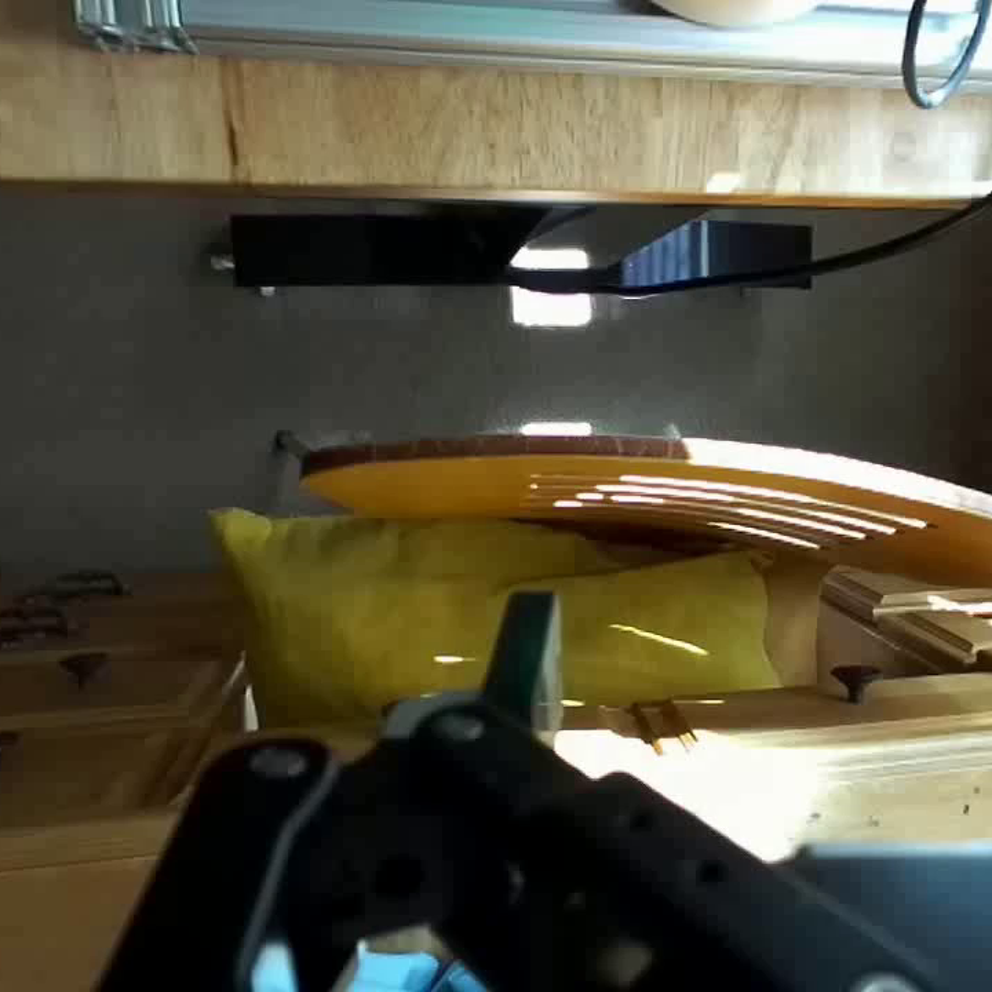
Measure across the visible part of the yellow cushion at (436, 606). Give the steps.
Physical span ≈ 37.0 cm
Opposite edges: (253, 618), (763, 586)
Span in pixels = √((763 - 253)² + (618 - 586)²) = 511 px
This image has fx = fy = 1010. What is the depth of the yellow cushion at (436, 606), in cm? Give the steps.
Depth = focal length × physical span / span in pixels = 1010 × 37.0 / 511 = 73.1 cm
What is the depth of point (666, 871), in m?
0.09
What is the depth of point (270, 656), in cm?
70.9
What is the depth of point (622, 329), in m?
1.28
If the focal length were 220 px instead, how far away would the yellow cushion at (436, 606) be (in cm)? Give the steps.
Depth = focal length × physical span / span in pixels = 220 × 37.0 / 511 = 15.9 cm
